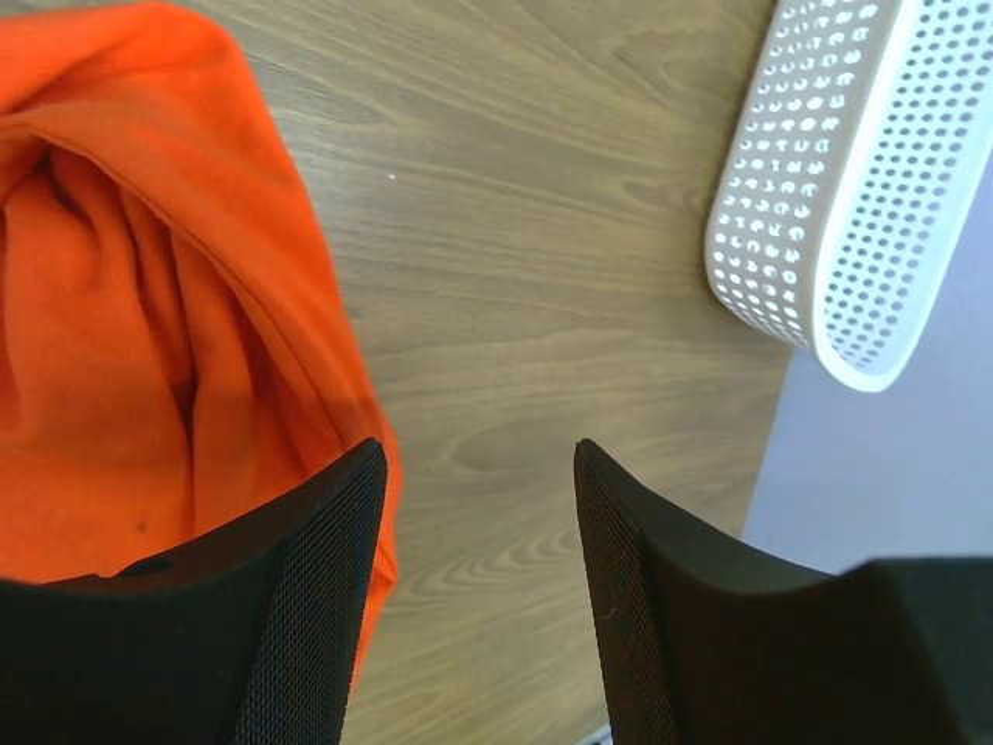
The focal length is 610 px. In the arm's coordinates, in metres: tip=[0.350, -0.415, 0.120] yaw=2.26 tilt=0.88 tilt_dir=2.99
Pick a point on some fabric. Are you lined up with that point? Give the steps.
Fabric: pixel (183, 376)
Going straight down, the gripper lands at: (291, 353)
Offset right in the picture ≈ -0.043 m
Offset up in the picture ≈ 0.007 m, after correcting for the viewing angle (in raw pixels, the point is below the landing spot)
Picture right, in the arm's axes = (cos(yaw), sin(yaw)) = (cos(2.26), sin(2.26)) = (-0.636, 0.772)
Picture up, in the arm's axes = (-sin(yaw), cos(yaw)) = (-0.772, -0.636)
Move = offset right * picture right + offset up * picture up = -0.043 * (-0.636, 0.772) + 0.007 * (-0.772, -0.636) = (0.022, -0.038) m
New position = tip + move = (0.350, -0.415) + (0.022, -0.038) = (0.372, -0.453) m
Distance to move = sqrt(0.022^2 + (-0.038)^2) = 0.044 m
Lined up (within 0.02 m)? 0.044 >= 0.02, so no
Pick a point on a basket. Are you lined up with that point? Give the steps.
Basket: pixel (863, 138)
Going straight down, the gripper lands at: (291, 353)
Offset right in the picture ≈ 0.261 m
Offset up in the picture ≈ 0.076 m
Picture right, in the arm's axes = (cos(yaw), sin(yaw)) = (cos(2.26), sin(2.26)) = (-0.636, 0.772)
Picture up, in the arm's axes = (-sin(yaw), cos(yaw)) = (-0.772, -0.636)
Move = offset right * picture right + offset up * picture up = 0.261 * (-0.636, 0.772) + 0.076 * (-0.772, -0.636) = (-0.225, 0.153) m
New position = tip + move = (0.350, -0.415) + (-0.225, 0.153) = (0.125, -0.262) m
Distance to move = sqrt((-0.225)^2 + 0.153^2) = 0.272 m
Lined up (within 0.02 m)? 0.272 >= 0.02, so no
